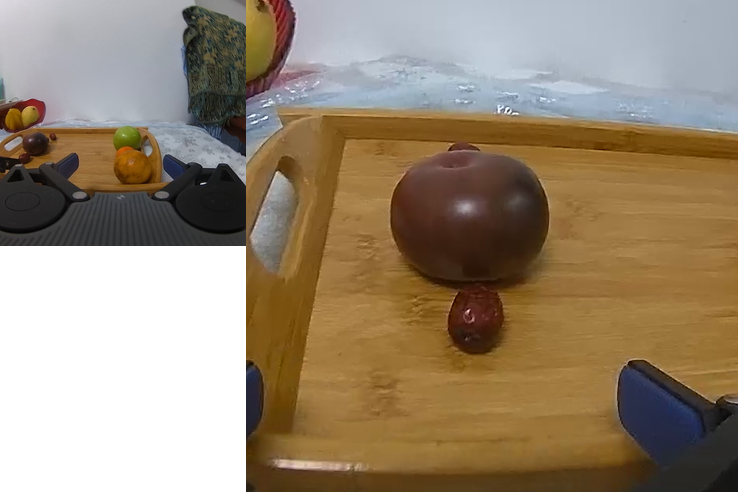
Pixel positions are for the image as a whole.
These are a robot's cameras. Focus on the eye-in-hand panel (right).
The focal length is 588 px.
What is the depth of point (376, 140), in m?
0.363
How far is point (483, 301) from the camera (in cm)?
20.9
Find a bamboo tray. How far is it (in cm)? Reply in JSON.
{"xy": [618, 292], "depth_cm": 24.8}
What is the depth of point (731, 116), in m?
0.509
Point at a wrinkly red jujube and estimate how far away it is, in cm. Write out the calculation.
Location: (475, 318)
Endpoints: (475, 287), (475, 353)
Span in the image = 353 - 287 = 66 px
Actual span ≈ 2.4 cm
Distance from the camera = focal length × actual span / span in the image = 588 × 2.4 / 66 = 21.4 cm
